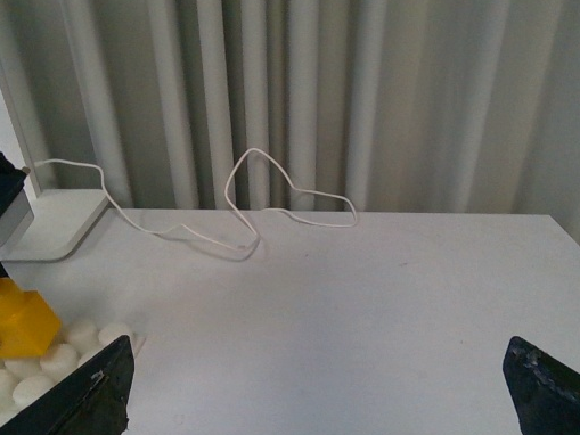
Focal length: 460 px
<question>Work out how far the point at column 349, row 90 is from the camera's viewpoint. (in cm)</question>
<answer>The camera is 58.1 centimetres from the point at column 349, row 90.</answer>
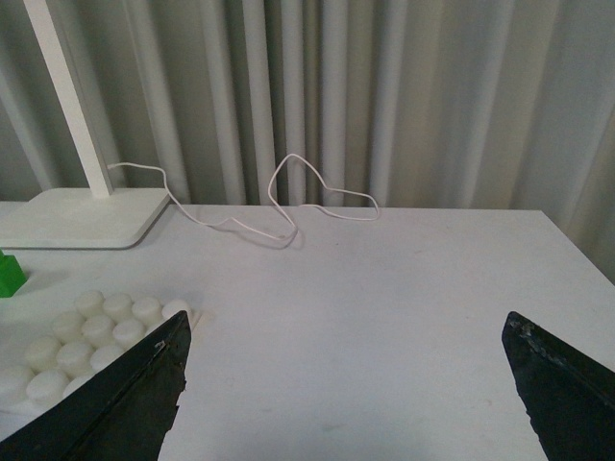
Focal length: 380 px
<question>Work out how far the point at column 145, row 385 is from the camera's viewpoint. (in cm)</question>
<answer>The camera is 7.6 centimetres from the point at column 145, row 385.</answer>
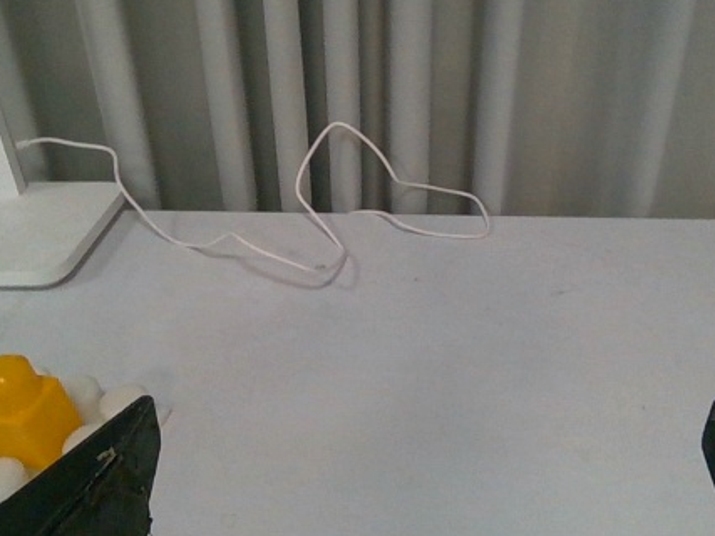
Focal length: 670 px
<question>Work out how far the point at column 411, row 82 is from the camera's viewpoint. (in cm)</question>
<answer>The camera is 56.1 centimetres from the point at column 411, row 82.</answer>
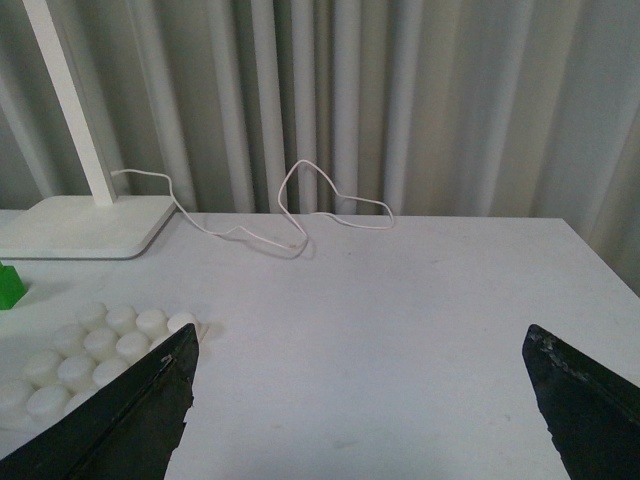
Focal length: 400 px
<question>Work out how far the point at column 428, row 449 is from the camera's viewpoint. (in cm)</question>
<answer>The camera is 28.6 centimetres from the point at column 428, row 449.</answer>
